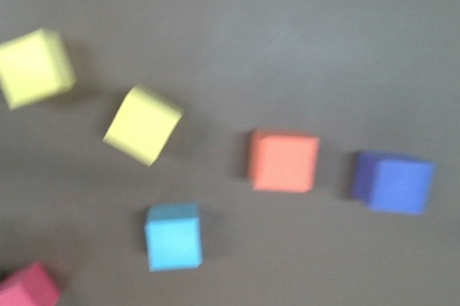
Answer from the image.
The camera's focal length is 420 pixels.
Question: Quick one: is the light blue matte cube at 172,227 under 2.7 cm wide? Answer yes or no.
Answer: no

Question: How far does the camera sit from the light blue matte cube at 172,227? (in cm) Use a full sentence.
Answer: In this image, the depth of the light blue matte cube at 172,227 is roughly 49.0 cm.

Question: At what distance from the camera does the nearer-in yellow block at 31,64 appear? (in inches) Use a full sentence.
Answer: Looking through the camera, the nearer-in yellow block at 31,64 is about 17.6 in away.

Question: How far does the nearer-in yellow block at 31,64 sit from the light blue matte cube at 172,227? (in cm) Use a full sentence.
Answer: The distance from the light blue matte cube at 172,227 to the nearer-in yellow block at 31,64 is 24.0 cm.

